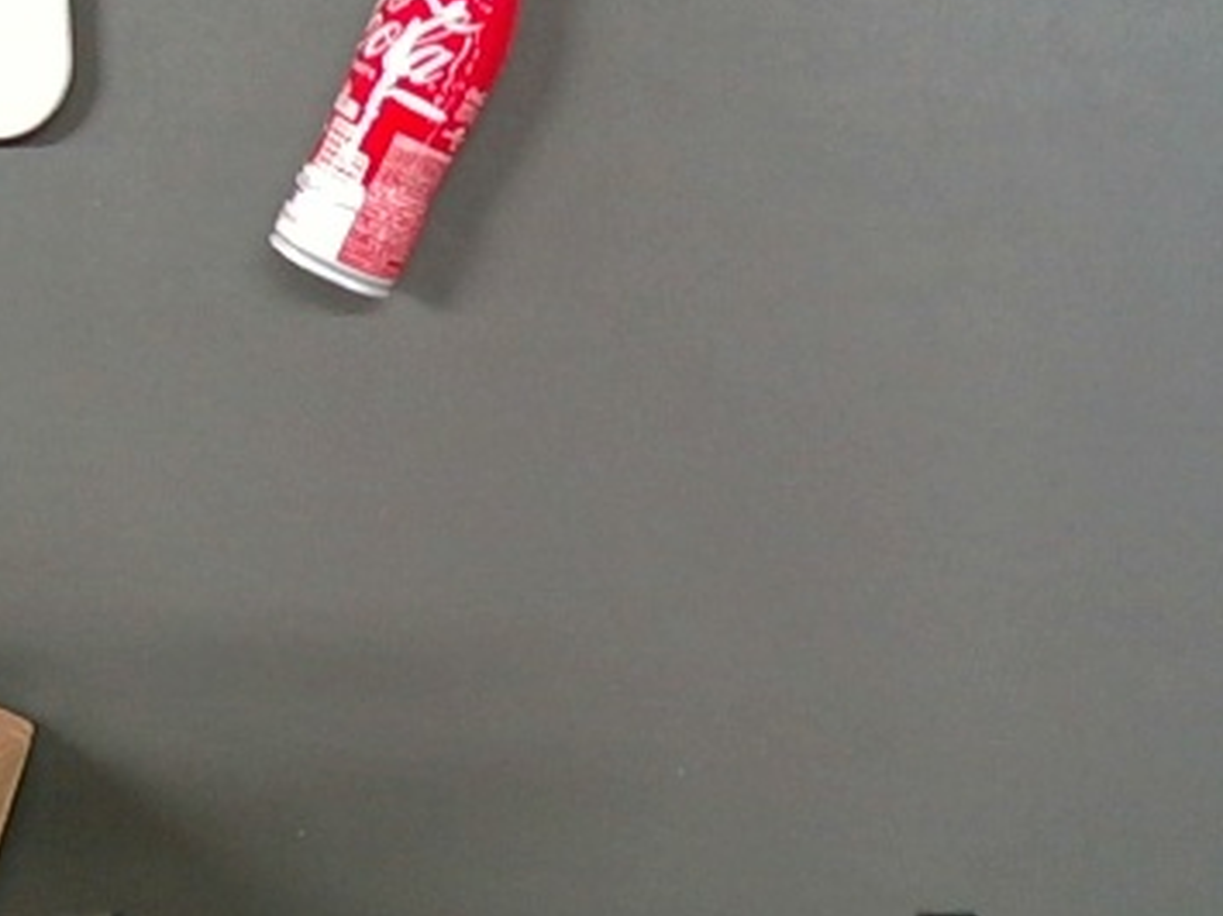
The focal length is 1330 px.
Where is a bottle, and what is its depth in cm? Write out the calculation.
Position in the image: (442, 25)
Edge pixels: (369, 21), (492, 82)
Size in pixels = √((492 − 369)² + (82 − 21)²) = 137 px
True size ≈ 5.1 cm
Depth = focal length × true size / size in pixels = 1330 × 5.1 / 137 = 49.5 cm
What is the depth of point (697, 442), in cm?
56.5
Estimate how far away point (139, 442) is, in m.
0.583
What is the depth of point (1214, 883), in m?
0.588
